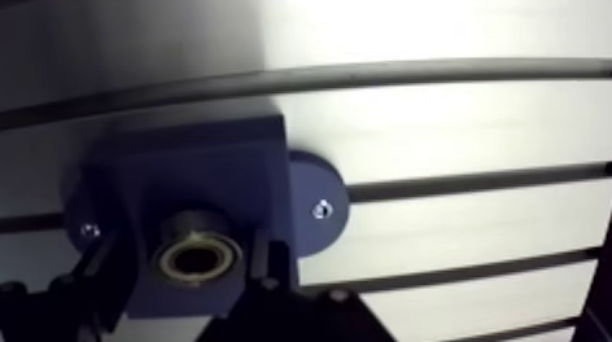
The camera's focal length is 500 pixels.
How do the spot at (423, 56) and the spot at (492, 302) compare, which is closer to the camera? Tell me briefly.
=> Closer: the spot at (423, 56)
What's the camera depth reading for the spot at (405, 82)? Answer in a sentence.
=> The depth is 18.8 cm.
How far from the camera would you say the spot at (309, 57) is? Tell me briefly.
=> Somewhere near 17.8 cm.
Tell me the distance from the viewpoint to the spot at (230, 49). Tell me briefly.
=> Looks like 17.4 cm.
Tell me if the spot at (298, 70) is beyond 30 cm from the camera. (yes/no)
=> No.
Depth reading at the spot at (211, 126)? Tell me briefly.
=> About 18.1 cm.
